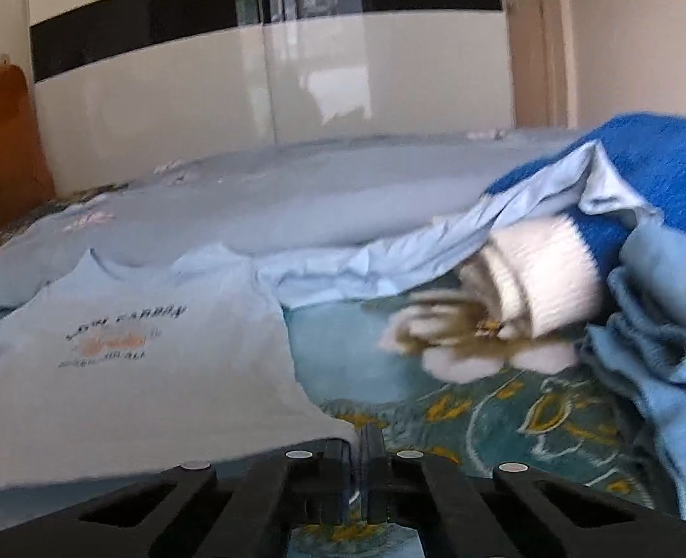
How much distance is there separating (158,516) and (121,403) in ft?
0.88

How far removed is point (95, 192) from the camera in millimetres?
1578

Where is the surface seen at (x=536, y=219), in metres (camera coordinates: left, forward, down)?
(-0.146, 0.343, -0.047)

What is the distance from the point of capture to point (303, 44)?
1.83 m

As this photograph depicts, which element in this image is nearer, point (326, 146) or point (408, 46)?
point (326, 146)

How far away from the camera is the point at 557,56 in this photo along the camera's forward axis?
10.401 ft

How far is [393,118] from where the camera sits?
1.96 metres

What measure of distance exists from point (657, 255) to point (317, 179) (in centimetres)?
56.0

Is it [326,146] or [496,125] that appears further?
[496,125]

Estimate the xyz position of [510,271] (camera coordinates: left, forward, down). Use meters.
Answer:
(-0.116, 0.321, -0.006)

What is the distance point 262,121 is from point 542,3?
2711 mm

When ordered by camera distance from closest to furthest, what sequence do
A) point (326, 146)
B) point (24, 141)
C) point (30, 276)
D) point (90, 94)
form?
point (30, 276) < point (326, 146) < point (24, 141) < point (90, 94)

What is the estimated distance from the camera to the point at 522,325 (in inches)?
12.92

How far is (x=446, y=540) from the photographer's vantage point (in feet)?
0.21

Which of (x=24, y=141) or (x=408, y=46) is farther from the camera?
(x=408, y=46)

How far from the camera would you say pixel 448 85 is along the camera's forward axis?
6.311 ft

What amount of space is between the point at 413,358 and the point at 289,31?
186.6 centimetres

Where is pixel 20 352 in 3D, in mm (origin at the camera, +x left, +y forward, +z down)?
(335, 411, 69)

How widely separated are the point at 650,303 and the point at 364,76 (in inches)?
73.86

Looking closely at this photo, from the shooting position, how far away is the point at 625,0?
2.23m

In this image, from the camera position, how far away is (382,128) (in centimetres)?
197.5

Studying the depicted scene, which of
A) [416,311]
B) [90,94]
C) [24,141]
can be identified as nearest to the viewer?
[416,311]

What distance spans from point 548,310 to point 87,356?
1.243 ft
